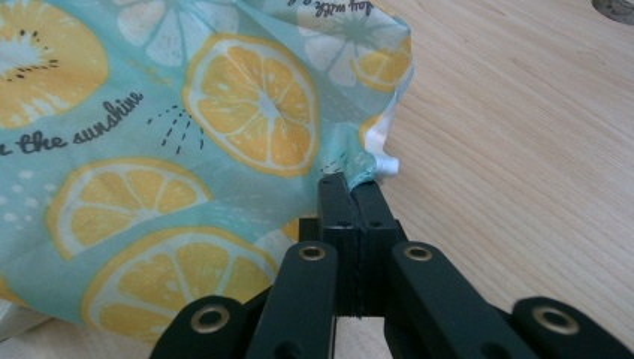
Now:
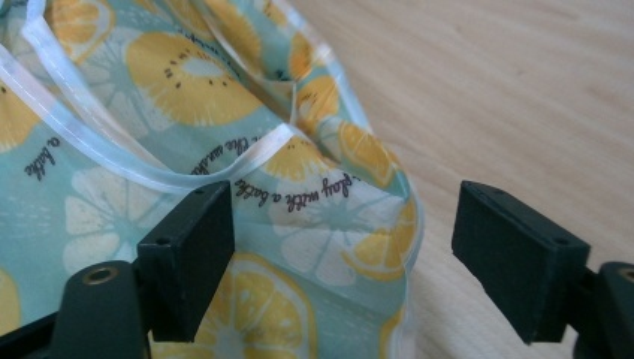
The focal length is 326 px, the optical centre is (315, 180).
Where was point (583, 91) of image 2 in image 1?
[509, 60]
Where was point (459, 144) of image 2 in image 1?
[420, 80]
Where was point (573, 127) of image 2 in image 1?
[502, 81]
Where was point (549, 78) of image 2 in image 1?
[486, 48]
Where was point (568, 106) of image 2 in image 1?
[499, 68]
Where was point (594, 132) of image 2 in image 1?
[515, 86]
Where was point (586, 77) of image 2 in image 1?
[510, 52]
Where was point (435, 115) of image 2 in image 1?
hidden
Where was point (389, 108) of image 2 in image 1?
hidden
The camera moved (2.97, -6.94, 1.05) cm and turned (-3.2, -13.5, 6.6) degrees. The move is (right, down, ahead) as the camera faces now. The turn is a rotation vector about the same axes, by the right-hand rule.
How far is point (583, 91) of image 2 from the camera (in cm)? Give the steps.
Same point in image 1: (509, 60)
Lens distortion: small
With the camera's turn undone = (509, 60) rotated by (3.2, 13.5, -6.6) degrees = (619, -19)
Shift in y = -19 - 91 = -110 px
Pixels from centre = -19 - 180 = -199 px
Depth = (focal length · move down - pixels from centre · move ahead) / shift = (326 · (-6.94) - (-199) · 1.05) / (-110) = (-2262.44 - (-208.95)) / (-110) = -2053.49 / (-110) = 18.7 cm
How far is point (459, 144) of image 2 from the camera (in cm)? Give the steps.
Same point in image 1: (420, 80)
Lens distortion: small
With the camera's turn undone = (420, 80) rotated by (3.2, 13.5, -6.6) degrees = (501, 29)
Shift in y = 29 - 144 = -115 px
Pixels from centre = 29 - 180 = -151 px
Depth = (focal length · move down - pixels from centre · move ahead) / shift = (326 · (-6.94) - (-151) · 1.05) / (-115) = (-2262.44 - (-158.55)) / (-115) = -2103.89 / (-115) = 18.3 cm
